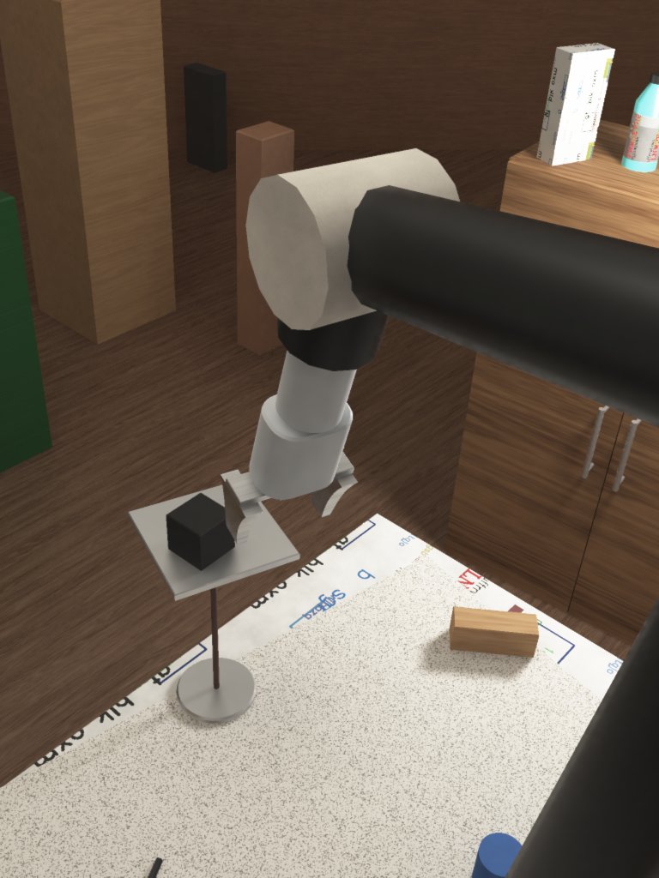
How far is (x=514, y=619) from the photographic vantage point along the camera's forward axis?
1.077 m

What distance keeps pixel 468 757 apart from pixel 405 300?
66.4 cm

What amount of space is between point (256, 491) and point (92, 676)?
4.178ft

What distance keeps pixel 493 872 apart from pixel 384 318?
0.539 metres

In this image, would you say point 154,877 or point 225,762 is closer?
point 154,877

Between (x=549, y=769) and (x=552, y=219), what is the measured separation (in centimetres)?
94.8

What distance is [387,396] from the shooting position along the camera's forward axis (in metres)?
2.596

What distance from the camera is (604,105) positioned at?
4195 millimetres

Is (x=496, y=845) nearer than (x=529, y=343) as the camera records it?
No

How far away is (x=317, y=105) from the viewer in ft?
13.142

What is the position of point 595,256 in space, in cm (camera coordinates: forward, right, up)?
(35.9, 10.0, 6.8)

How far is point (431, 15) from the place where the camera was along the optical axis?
12.667ft

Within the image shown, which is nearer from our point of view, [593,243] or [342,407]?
[593,243]

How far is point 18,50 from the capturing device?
2386 mm

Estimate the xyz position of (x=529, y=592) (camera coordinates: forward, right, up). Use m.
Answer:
(2.009, 0.420, -0.321)

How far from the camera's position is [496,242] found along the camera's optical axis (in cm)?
39.6

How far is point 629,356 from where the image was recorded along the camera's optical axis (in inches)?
13.15
